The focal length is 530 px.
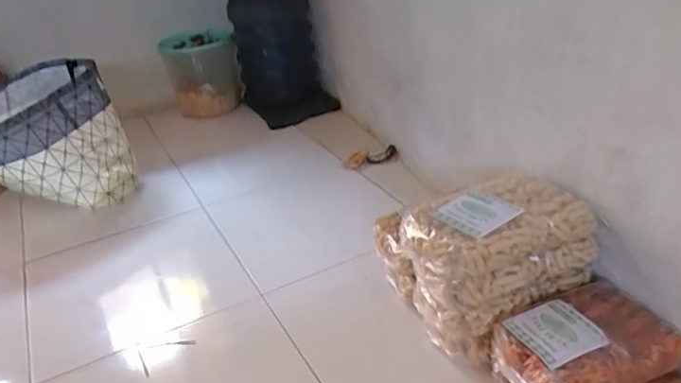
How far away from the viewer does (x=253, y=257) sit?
148.8 centimetres

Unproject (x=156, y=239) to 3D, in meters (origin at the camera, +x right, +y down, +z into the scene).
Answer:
(-0.468, 0.125, 1.355)

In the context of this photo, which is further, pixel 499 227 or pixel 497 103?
pixel 497 103

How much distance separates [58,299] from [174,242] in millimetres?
330

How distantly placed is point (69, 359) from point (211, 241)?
49.3 cm

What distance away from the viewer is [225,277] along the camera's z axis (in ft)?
4.957

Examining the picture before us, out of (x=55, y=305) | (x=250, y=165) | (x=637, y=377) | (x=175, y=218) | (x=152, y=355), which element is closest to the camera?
(x=637, y=377)

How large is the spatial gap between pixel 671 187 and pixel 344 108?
1.197 m

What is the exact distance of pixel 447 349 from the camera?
2.656ft

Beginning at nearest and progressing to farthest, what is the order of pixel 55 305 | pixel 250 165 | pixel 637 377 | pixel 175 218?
1. pixel 637 377
2. pixel 55 305
3. pixel 175 218
4. pixel 250 165

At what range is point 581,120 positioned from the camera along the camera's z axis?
2.614 ft

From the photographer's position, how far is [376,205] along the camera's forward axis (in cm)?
140.4

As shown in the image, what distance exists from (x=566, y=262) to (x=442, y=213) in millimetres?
200

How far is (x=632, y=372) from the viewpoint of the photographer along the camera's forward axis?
63.6 cm

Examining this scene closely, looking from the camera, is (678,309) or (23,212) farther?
(23,212)

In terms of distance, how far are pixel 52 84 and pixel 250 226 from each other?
27.02 inches

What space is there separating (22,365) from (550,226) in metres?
1.554

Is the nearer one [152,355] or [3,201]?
[152,355]

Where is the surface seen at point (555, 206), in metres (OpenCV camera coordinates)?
(0.313, 0.023, 0.758)

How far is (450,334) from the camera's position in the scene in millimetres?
772

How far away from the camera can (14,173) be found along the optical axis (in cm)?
126.6

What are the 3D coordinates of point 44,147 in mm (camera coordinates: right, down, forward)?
(-684, -98, 1252)

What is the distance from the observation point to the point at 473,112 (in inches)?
40.40
